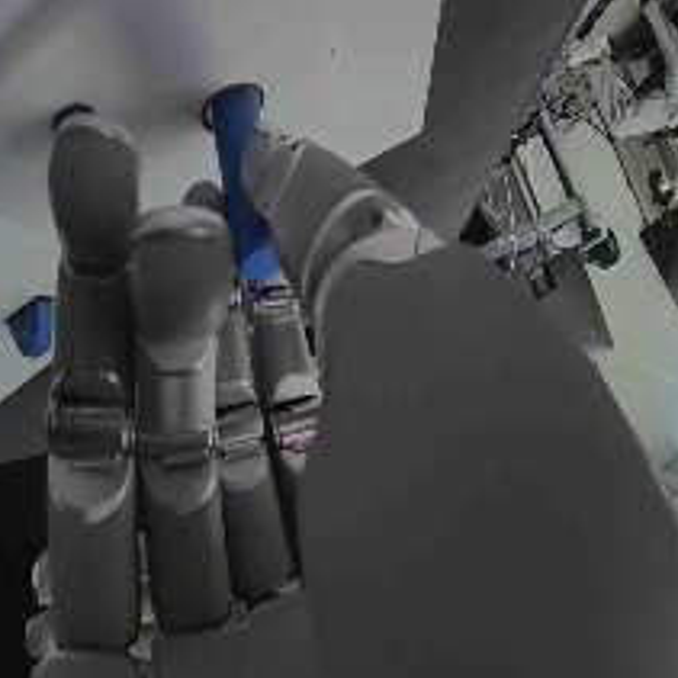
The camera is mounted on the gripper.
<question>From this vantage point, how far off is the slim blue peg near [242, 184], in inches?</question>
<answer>4.3 in</answer>
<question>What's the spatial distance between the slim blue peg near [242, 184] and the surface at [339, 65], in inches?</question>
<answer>2.6 in</answer>
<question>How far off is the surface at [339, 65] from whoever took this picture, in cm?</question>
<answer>14.7 cm</answer>
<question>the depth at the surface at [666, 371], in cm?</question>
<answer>289.2 cm</answer>
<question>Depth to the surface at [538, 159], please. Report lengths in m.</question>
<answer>2.709 m</answer>
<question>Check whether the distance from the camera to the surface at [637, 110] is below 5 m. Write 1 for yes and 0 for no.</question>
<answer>1</answer>
